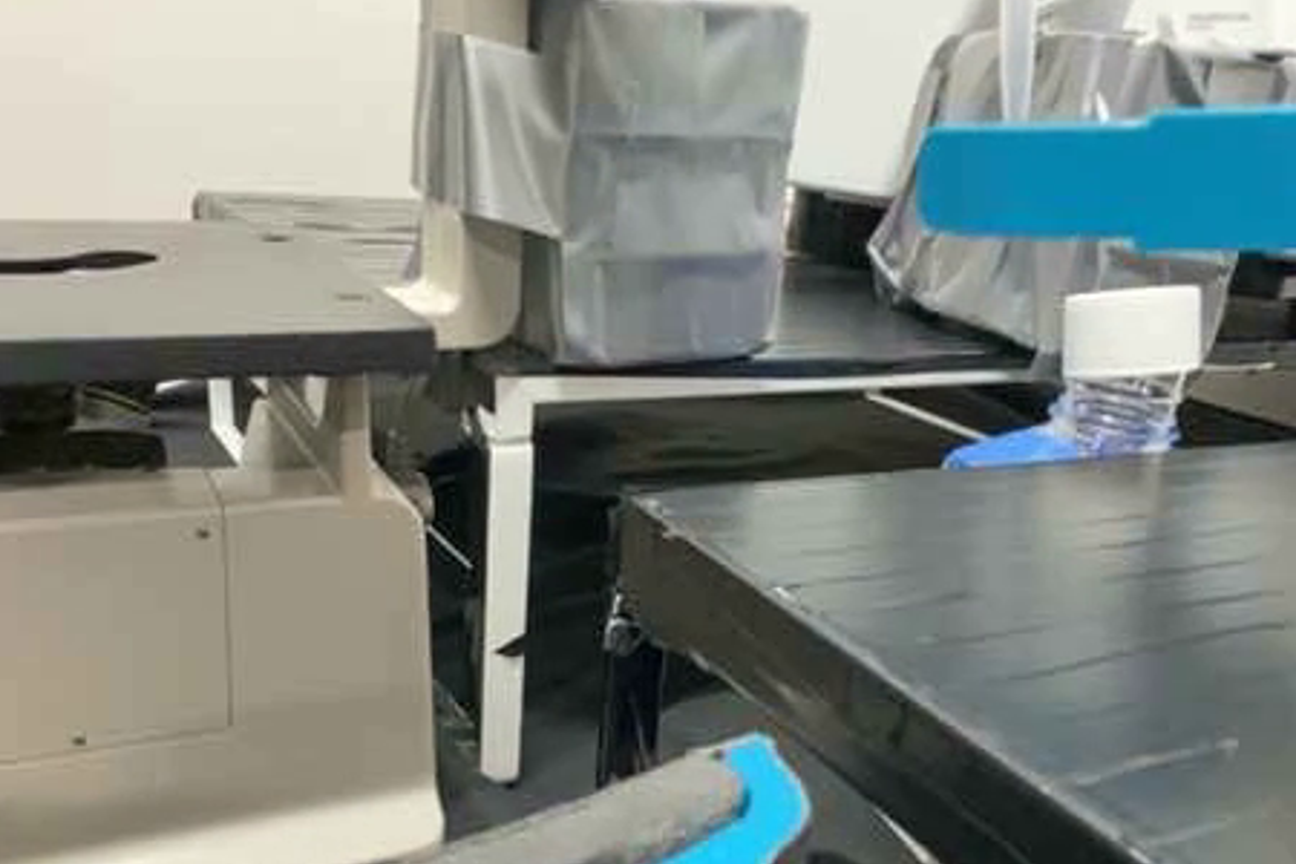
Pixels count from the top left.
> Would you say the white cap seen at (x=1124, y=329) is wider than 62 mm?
nope
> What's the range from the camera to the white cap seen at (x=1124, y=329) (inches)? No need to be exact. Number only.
15
